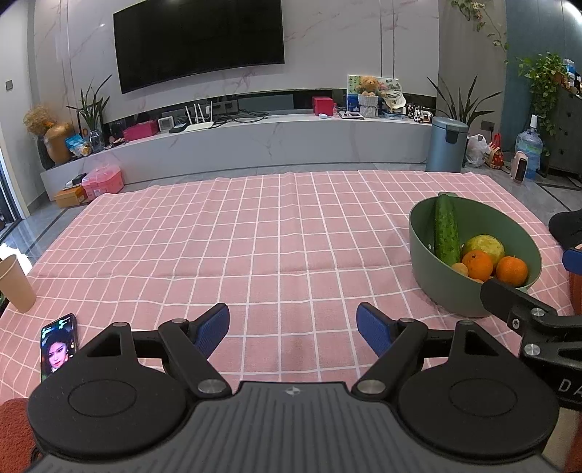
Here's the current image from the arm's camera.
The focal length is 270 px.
**Question:** Between the spot at (207, 272) and the spot at (308, 71), which is at greater depth?
**Answer:** the spot at (308, 71)

**Question:** Compute the depth of the spot at (469, 162) in camera coordinates.
**Answer:** 1.70 m

**Question:** Between the spot at (272, 313) and the spot at (475, 160), which is at greater depth?
**Answer:** the spot at (475, 160)

**Question:** Calculate the distance from the spot at (152, 31) to the spot at (469, 162).
**Answer:** 2.49 m

**Question:** Determine whether the spot at (383, 76) is positioned at a distance of less than 3 m from the camera. True or false?
**Answer:** true

